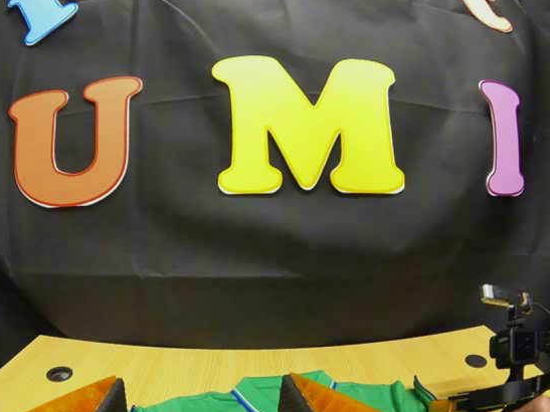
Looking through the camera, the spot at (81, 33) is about twenty-one inches away.
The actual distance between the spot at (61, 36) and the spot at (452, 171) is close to thirty-five inches.
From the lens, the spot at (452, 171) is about twenty-three inches away.
